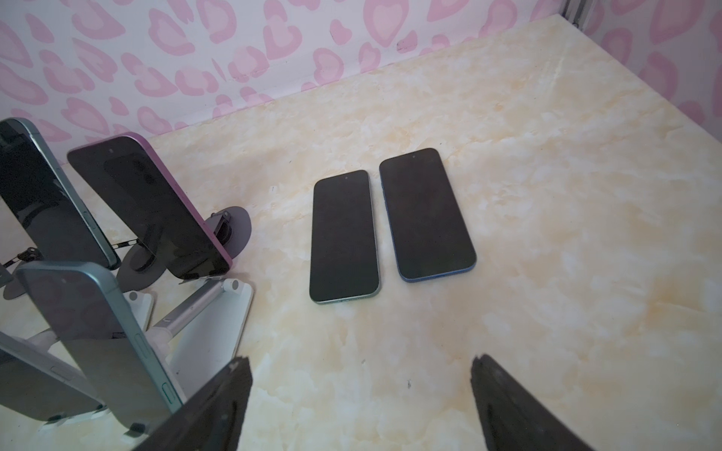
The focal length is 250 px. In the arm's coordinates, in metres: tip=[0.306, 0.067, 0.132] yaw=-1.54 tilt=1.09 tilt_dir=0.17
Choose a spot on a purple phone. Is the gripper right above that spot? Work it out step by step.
Purple phone: pixel (119, 165)
Where the gripper would land: (398, 391)
Error right in the image ≈ -0.198 m
Error up in the image ≈ 0.146 m
Image right, in the arm's axes = (cos(yaw), sin(yaw)) = (cos(-1.54), sin(-1.54)) = (0.031, -1.000)
Image up, in the arm's axes = (-sin(yaw), cos(yaw)) = (1.000, 0.031)
Move = error right * image right + error up * image up = -0.198 * (0.031, -1.000) + 0.146 * (1.000, 0.031) = (0.140, 0.203) m
Target = tip + move = (0.306, 0.067) + (0.140, 0.203) = (0.446, 0.270) m
Length of the move = sqrt(0.140^2 + 0.203^2) = 0.247 m
Lined up (within 0.02 m)? 0.247 >= 0.02, so no
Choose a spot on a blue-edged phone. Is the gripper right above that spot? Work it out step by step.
Blue-edged phone: pixel (73, 290)
Where the gripper would land: (398, 391)
Error right in the image ≈ -0.166 m
Error up in the image ≈ 0.043 m
Image right, in the arm's axes = (cos(yaw), sin(yaw)) = (cos(-1.54), sin(-1.54)) = (0.031, -1.000)
Image up, in the arm's axes = (-sin(yaw), cos(yaw)) = (1.000, 0.031)
Move = error right * image right + error up * image up = -0.166 * (0.031, -1.000) + 0.043 * (1.000, 0.031) = (0.038, 0.167) m
Target = tip + move = (0.306, 0.067) + (0.038, 0.167) = (0.344, 0.234) m
Length of the move = sqrt(0.038^2 + 0.167^2) = 0.171 m
Lined up (within 0.02 m)? 0.171 >= 0.02, so no
